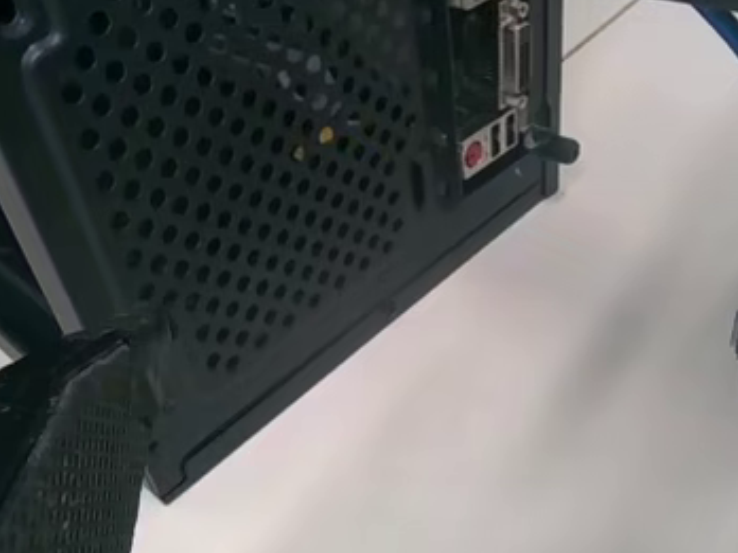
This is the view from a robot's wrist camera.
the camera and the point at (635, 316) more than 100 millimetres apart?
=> Yes
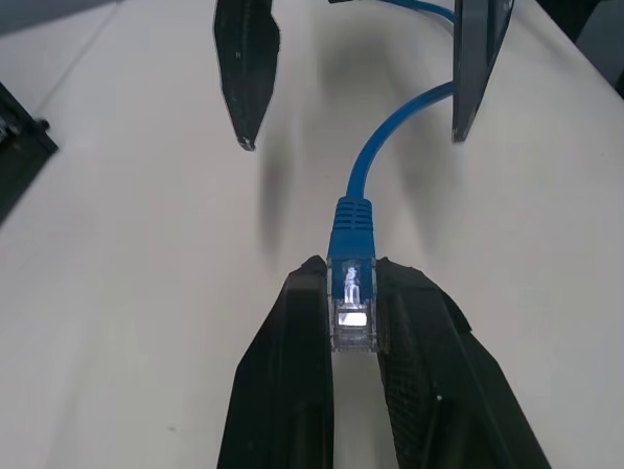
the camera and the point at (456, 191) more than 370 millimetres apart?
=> No
